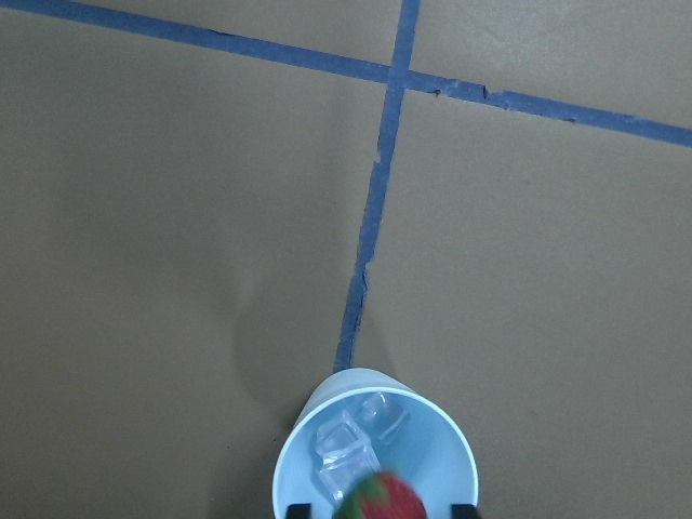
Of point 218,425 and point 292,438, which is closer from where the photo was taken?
point 292,438

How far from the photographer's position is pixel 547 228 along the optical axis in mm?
275

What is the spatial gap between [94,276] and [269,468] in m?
0.137

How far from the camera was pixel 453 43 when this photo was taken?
271 mm

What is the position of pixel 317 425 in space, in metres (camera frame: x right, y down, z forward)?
(-0.015, 0.083, 0.258)

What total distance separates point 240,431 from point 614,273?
0.724 ft

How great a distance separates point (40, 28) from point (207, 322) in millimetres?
176

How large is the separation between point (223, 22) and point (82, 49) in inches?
2.93

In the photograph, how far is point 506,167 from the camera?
0.897 feet

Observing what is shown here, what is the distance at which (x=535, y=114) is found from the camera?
274 millimetres

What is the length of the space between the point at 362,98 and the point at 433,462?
0.607ft

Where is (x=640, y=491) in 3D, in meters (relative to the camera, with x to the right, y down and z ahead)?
(0.164, 0.127, 0.278)

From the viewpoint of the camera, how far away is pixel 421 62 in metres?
0.271

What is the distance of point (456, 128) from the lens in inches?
10.70

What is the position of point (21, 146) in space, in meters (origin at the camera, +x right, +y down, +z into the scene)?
(-0.169, -0.060, 0.260)

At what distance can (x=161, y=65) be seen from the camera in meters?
0.264

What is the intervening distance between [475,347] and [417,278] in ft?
0.161

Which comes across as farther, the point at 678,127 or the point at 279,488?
the point at 678,127

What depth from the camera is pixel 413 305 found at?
0.271 metres

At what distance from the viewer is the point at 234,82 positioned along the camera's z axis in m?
0.266
